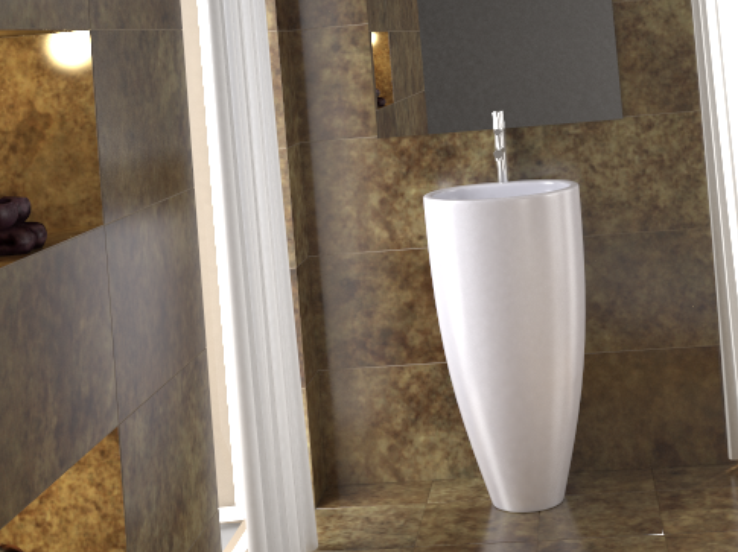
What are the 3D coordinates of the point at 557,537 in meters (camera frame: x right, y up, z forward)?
(0.51, -0.68, 3.76)

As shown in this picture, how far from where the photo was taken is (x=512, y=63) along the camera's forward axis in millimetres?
4049

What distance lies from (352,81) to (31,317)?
85.2 inches

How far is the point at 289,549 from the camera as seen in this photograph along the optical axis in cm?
353

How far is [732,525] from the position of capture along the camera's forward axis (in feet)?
12.2

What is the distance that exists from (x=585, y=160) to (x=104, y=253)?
6.60 feet

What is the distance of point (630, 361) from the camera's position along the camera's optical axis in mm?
4169

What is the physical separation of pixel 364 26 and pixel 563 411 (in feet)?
4.26

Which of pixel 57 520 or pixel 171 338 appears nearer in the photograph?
pixel 57 520

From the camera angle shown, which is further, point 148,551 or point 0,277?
point 148,551

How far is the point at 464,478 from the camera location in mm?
4310

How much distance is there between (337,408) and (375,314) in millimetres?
318

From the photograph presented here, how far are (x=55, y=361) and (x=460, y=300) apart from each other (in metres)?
1.75

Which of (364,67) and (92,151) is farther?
(364,67)

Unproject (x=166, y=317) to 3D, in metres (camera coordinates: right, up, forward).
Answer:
(-0.41, -0.08, 2.81)

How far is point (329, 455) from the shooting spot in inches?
172

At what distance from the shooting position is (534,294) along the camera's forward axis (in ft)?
12.3

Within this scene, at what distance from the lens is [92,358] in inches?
94.0

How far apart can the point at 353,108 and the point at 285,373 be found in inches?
36.4

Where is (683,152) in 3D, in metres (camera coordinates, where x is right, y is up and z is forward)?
(0.97, 0.37, 4.03)

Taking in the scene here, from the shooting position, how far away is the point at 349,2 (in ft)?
13.4

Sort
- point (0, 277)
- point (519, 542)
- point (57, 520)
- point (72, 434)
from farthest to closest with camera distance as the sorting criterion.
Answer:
point (519, 542) → point (57, 520) → point (72, 434) → point (0, 277)

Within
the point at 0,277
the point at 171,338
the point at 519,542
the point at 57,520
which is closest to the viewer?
the point at 0,277
